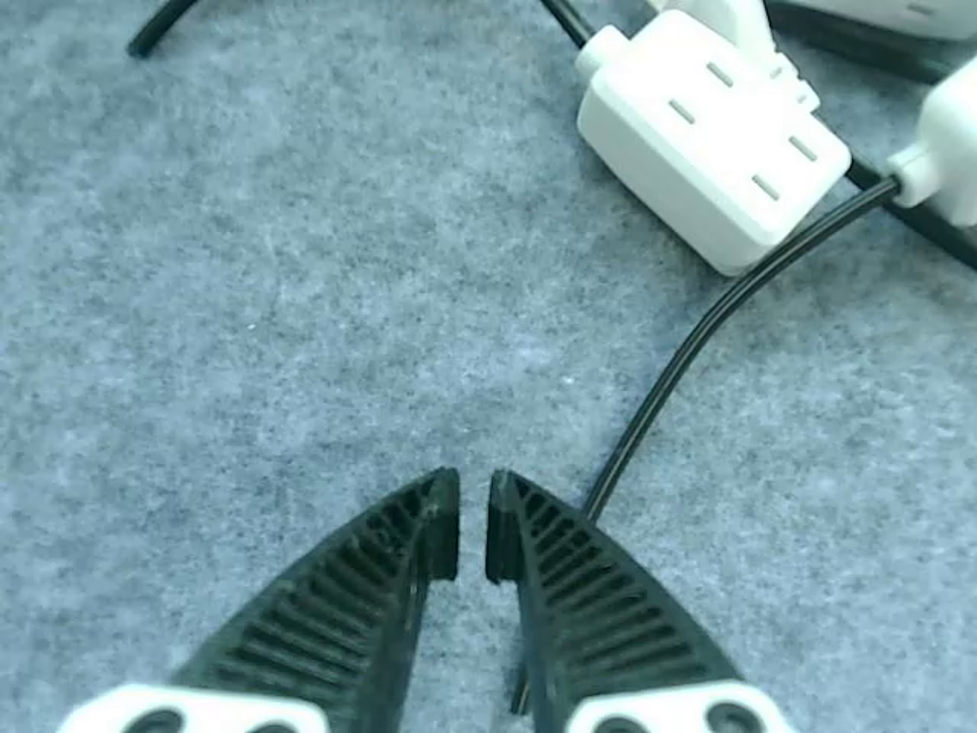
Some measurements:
**Please, the length of the white outlet socket? Measure in m. Tell me briefly.**
It measures roughly 0.056 metres.

**what is distance of the white outlet socket to the camera
Measure in m. Tell me briefly.**
Depth: 0.132 metres.

